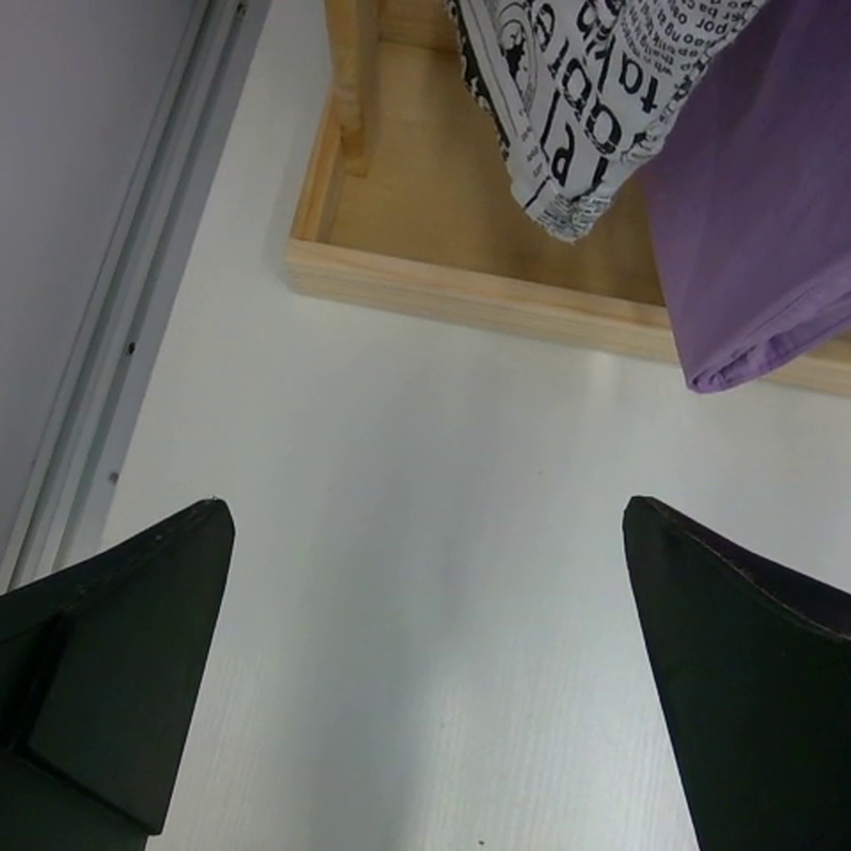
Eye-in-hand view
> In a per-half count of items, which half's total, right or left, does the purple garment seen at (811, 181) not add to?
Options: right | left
left
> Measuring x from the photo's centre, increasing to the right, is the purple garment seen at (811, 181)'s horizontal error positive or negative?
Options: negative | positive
positive
